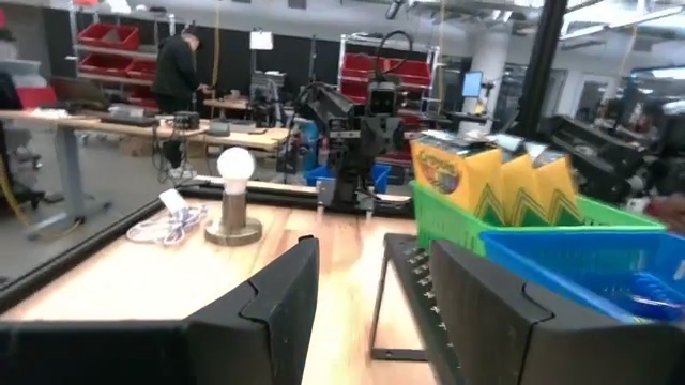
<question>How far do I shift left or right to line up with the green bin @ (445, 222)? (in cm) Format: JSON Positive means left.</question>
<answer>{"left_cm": -6.4}</answer>
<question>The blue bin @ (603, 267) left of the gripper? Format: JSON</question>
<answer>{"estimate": false}</answer>
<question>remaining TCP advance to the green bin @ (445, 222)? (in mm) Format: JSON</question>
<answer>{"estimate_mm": 139}</answer>
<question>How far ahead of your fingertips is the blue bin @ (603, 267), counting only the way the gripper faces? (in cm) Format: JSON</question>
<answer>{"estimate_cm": 11.0}</answer>
